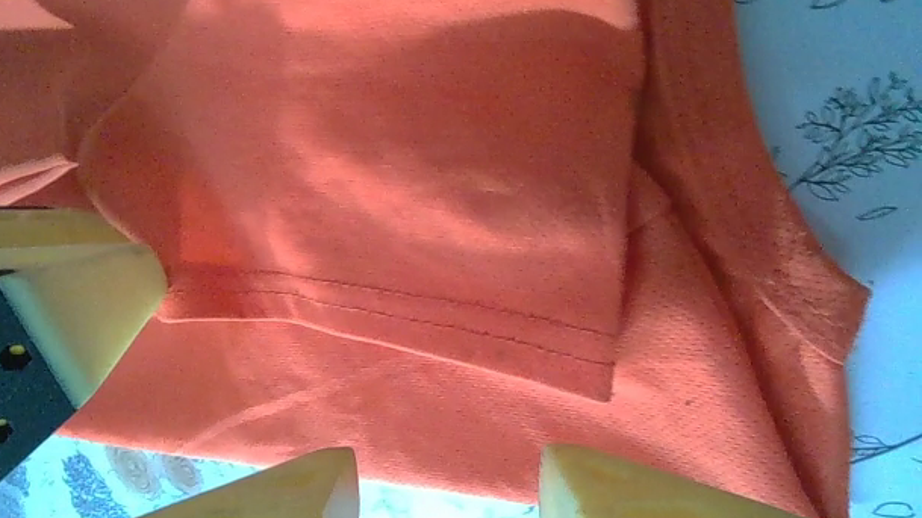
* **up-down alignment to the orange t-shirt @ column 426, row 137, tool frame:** 3.9 cm up
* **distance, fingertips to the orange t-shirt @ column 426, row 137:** 7.2 cm
